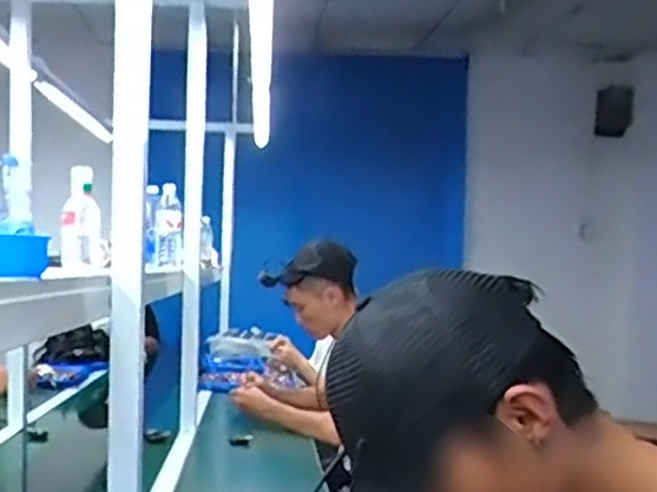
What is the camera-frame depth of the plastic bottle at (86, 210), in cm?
163.0
